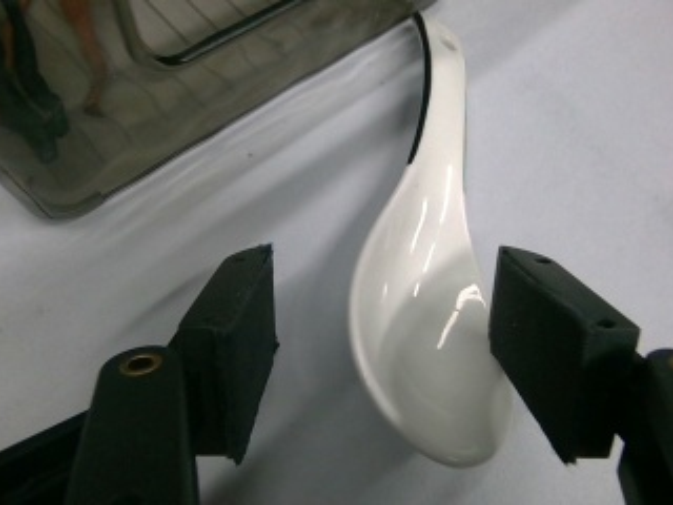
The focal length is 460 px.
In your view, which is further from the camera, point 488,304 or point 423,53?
point 423,53

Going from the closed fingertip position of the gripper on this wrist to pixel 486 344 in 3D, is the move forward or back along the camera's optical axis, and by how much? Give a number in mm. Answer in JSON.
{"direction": "back", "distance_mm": 17}

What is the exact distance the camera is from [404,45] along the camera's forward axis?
0.152 m

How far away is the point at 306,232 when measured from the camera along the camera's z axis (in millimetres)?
122

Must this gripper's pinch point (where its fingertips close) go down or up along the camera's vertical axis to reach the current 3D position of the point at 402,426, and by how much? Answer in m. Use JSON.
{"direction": "down", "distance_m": 0.027}

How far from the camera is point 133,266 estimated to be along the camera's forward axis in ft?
0.367

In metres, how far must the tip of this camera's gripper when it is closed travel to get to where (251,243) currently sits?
0.035

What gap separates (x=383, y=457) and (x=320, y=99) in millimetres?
101

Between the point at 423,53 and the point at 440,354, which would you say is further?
the point at 423,53

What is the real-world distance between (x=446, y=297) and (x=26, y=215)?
0.337ft

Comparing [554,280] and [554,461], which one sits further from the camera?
[554,461]

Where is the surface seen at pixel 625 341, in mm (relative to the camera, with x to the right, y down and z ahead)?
(41, 13, 64)

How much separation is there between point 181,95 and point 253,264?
0.046 meters

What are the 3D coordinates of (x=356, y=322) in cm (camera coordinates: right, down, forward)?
(0.4, 1.4, 8.9)

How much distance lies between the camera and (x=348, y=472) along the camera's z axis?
10.2 centimetres

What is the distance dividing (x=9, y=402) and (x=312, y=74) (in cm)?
11.4

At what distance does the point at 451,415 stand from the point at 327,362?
0.033m

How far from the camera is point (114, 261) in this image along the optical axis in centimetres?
11.1

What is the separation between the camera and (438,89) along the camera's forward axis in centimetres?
13.0

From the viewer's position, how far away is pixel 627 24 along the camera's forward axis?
0.173 m

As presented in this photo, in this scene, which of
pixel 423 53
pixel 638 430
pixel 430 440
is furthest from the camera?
pixel 423 53

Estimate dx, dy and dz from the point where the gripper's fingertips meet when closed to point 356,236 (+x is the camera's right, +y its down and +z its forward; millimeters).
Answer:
(-6, -12, 10)

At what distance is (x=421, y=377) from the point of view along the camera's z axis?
9.1cm

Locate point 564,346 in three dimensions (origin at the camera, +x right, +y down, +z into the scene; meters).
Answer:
(0.035, 0.014, 0.070)

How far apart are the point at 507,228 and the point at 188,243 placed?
8.8 centimetres

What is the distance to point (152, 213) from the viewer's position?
0.117 m

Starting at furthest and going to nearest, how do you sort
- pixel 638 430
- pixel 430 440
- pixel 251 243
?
1. pixel 251 243
2. pixel 430 440
3. pixel 638 430
